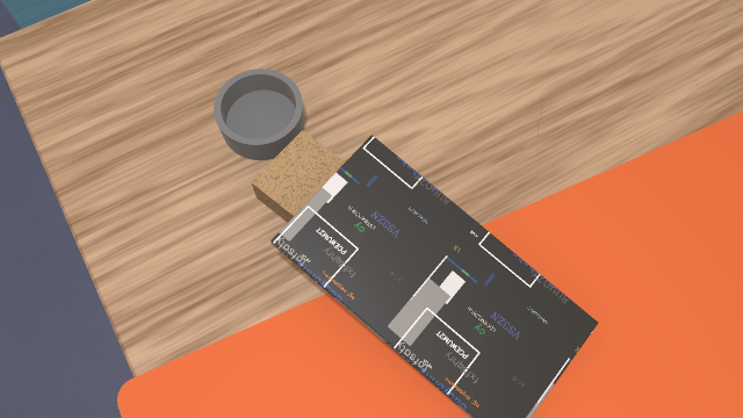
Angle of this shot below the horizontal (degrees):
67
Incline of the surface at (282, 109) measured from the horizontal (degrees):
0
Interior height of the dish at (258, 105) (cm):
1.8
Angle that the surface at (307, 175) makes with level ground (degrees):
0
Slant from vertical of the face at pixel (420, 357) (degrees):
82
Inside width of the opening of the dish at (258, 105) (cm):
4.8
